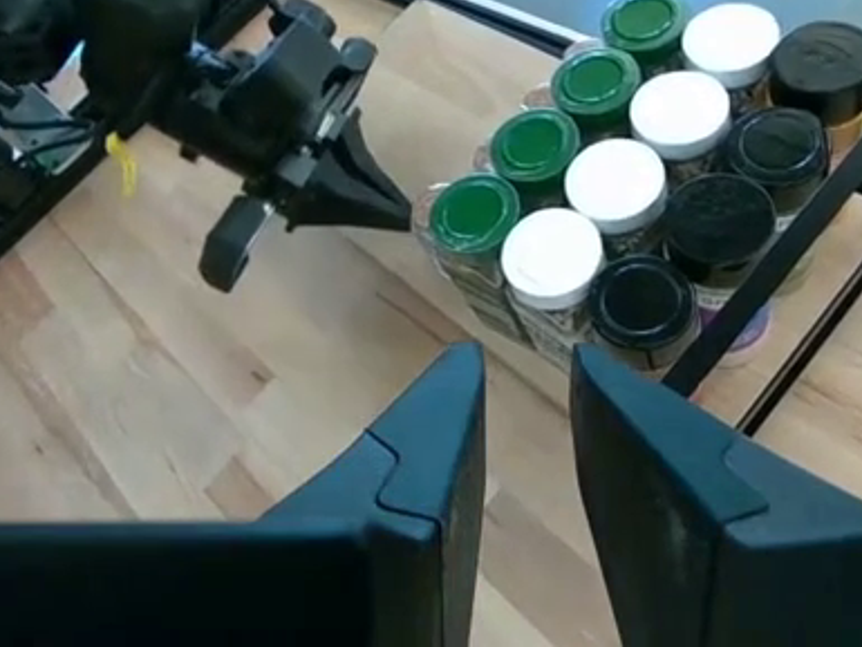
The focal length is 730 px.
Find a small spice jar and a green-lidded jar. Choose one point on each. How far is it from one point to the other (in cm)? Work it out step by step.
Small spice jar: at (554, 242), depth ≈ 32.0 cm
Green-lidded jar: at (598, 77), depth ≈ 36.2 cm
Difference in the image plane ≈ 8.8 cm
Depth difference = 36.2 - 32.0 = 4.2 cm
Straight-line distance = √(difference in the image plane² + depth difference²) = √(8.8² + 4.2²) = 9.8 cm
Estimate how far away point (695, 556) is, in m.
0.06
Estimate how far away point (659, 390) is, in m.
0.09
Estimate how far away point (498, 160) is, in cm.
35.6
